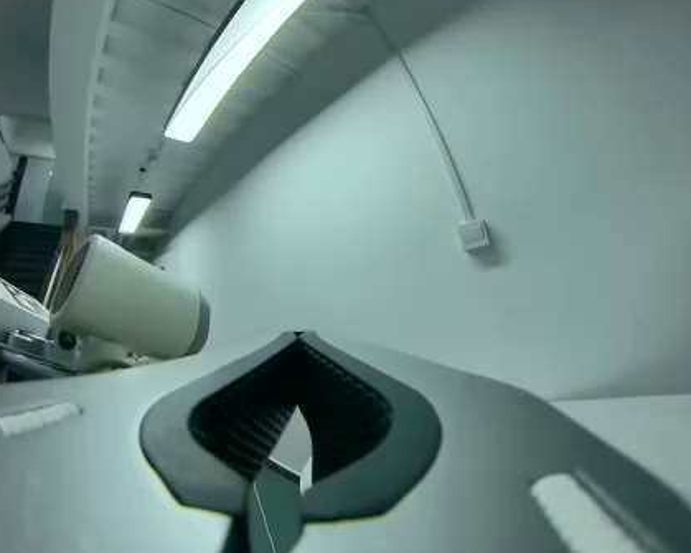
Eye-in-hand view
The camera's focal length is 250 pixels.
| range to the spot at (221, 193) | 1889 millimeters |
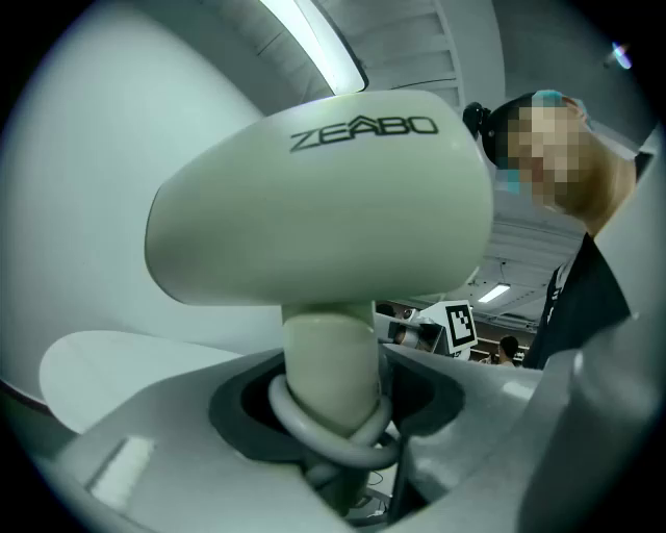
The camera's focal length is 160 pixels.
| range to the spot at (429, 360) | 57 millimeters |
